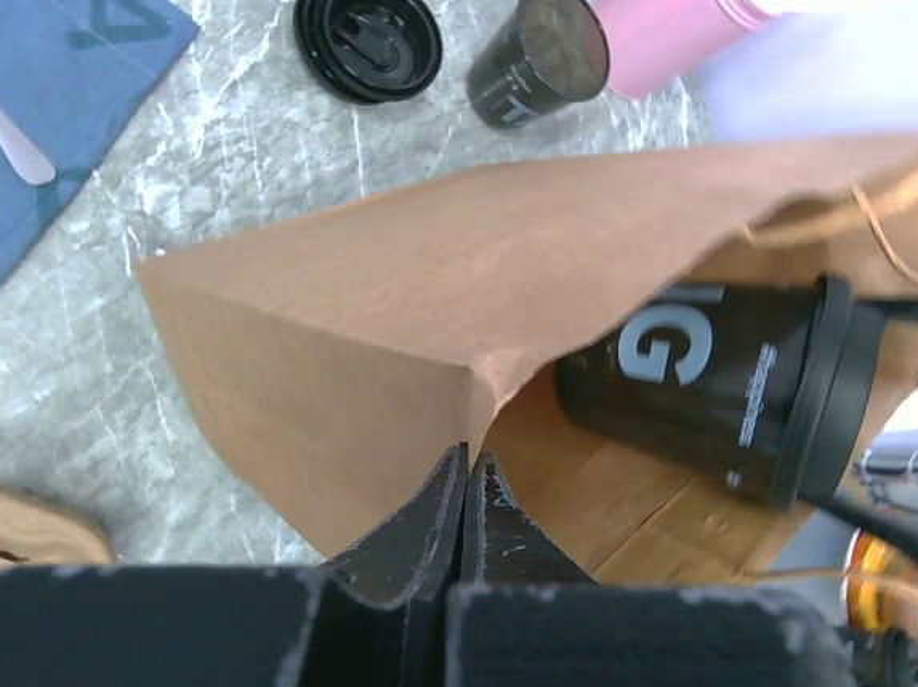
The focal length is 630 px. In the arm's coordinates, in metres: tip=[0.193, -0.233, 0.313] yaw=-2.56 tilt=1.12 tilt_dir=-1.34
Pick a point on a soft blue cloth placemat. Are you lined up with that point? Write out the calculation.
Soft blue cloth placemat: at (74, 64)
Where the gripper would land if it went straight down: (222, 462)
Offset right in the image ≈ -0.093 m
Offset up in the image ≈ 0.228 m
Image right, in the arm's axes = (cos(yaw), sin(yaw)) = (cos(-2.56), sin(-2.56)) = (-0.836, -0.549)
Image up, in the arm's axes = (-sin(yaw), cos(yaw)) = (0.549, -0.836)
Move = offset right · image right + offset up · image up = -0.093 · (-0.836, -0.549) + 0.228 · (0.549, -0.836) = (0.203, -0.140) m
New position = tip + move = (0.193, -0.233) + (0.203, -0.140) = (0.396, -0.373) m
Length of the move = √(0.203² + (-0.140)²) = 0.247 m
Lined up (within 0.02 m)? 0.247 ≥ 0.02, so no
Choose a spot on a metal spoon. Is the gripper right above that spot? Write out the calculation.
Metal spoon: at (31, 164)
Where the gripper would land if it went straight down: (222, 462)
Offset right in the image ≈ -0.108 m
Offset up in the image ≈ 0.165 m
Image right, in the arm's axes = (cos(yaw), sin(yaw)) = (cos(-2.56), sin(-2.56)) = (-0.836, -0.549)
Image up, in the arm's axes = (-sin(yaw), cos(yaw)) = (0.549, -0.836)
Move = offset right · image right + offset up · image up = -0.108 · (-0.836, -0.549) + 0.165 · (0.549, -0.836) = (0.181, -0.079) m
New position = tip + move = (0.193, -0.233) + (0.181, -0.079) = (0.374, -0.312) m
Length of the move = √(0.181² + (-0.079)²) = 0.197 m
Lined up (within 0.02 m)? 0.197 ≥ 0.02, so no
